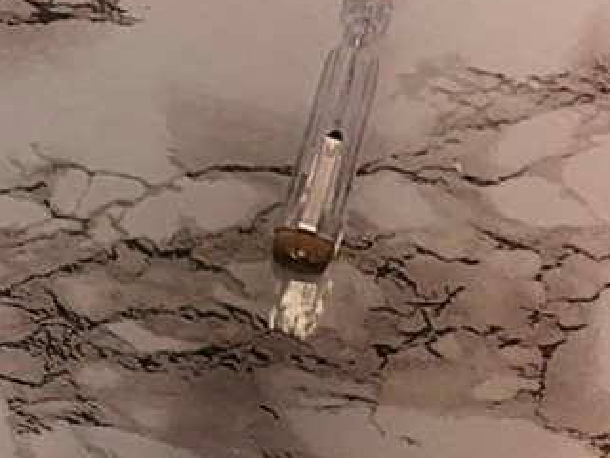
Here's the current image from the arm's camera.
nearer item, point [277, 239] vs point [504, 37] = point [277, 239]
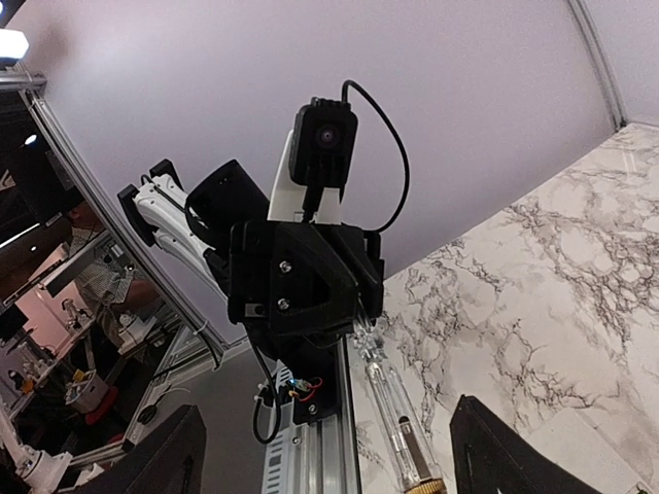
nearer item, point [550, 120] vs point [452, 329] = point [452, 329]
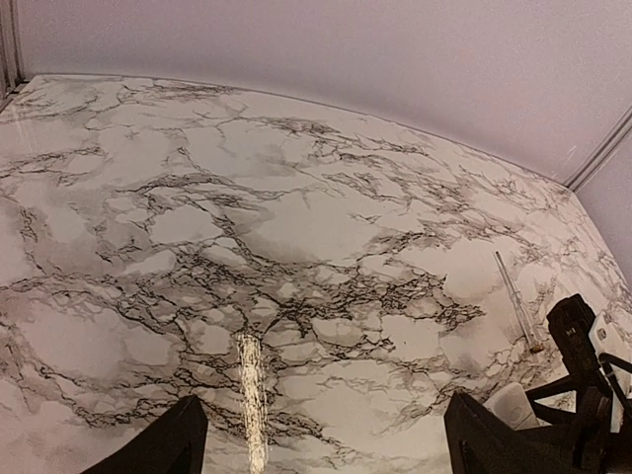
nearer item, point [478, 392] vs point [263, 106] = point [478, 392]
